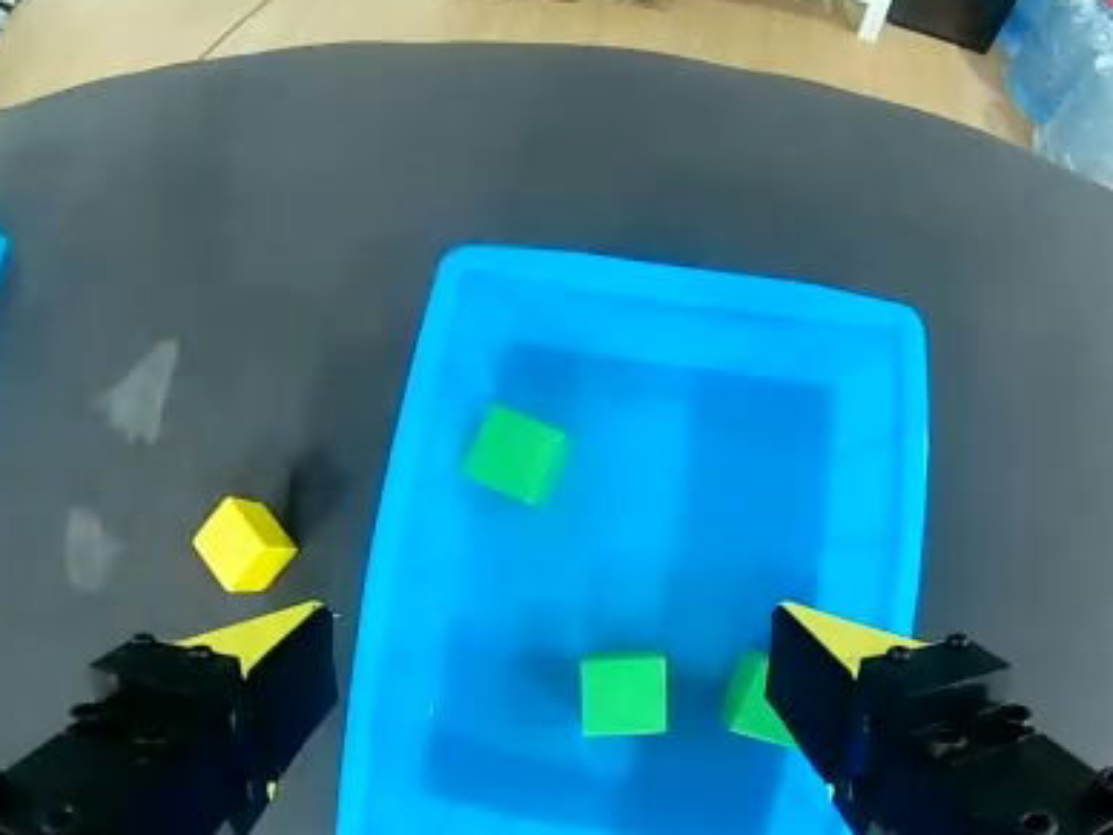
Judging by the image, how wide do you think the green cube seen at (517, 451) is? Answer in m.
approx. 0.033 m
